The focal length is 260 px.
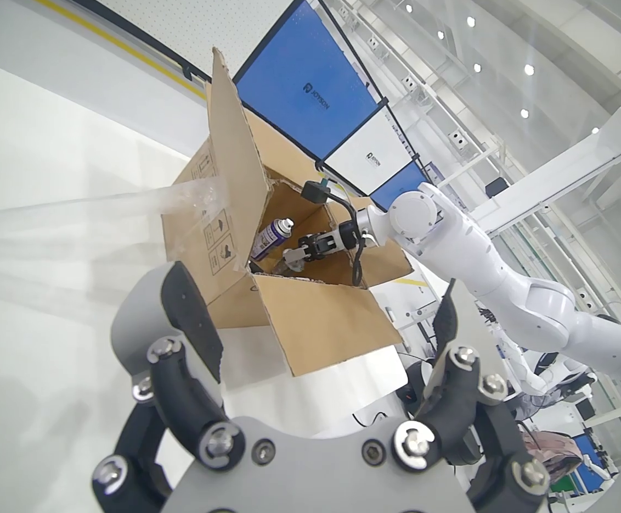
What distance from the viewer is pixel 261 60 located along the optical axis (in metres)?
2.22

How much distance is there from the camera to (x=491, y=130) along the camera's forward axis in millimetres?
5646

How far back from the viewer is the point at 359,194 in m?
4.27

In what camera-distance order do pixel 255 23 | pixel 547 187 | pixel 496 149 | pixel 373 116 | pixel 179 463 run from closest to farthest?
pixel 179 463, pixel 255 23, pixel 373 116, pixel 547 187, pixel 496 149

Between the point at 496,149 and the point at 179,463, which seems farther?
the point at 496,149

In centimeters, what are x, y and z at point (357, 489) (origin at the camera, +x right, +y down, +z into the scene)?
(1.0, 4.9, 5.1)

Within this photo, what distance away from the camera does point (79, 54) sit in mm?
1386

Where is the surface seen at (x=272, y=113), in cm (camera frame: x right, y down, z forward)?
(-38.3, -142.9, 266.7)

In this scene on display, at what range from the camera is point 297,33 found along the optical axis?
213.5cm

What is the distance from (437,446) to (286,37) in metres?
2.78

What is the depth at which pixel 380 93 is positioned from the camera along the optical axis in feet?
9.50

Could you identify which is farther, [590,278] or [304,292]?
[590,278]

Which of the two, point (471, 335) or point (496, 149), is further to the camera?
point (496, 149)

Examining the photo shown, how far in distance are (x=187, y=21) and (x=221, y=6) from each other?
0.854 ft

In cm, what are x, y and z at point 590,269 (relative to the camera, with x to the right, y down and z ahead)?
(595.5, 27.1, 501.0)

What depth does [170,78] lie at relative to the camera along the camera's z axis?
1.96 metres

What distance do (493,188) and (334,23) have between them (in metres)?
5.12

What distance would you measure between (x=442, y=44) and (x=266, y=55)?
19.367ft

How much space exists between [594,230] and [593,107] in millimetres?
2635

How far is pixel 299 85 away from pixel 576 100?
204.50 inches

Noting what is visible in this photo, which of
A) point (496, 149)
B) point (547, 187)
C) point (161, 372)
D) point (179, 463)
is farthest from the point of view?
point (496, 149)

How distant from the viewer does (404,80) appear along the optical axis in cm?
576.1

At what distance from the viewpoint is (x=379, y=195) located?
14.455ft
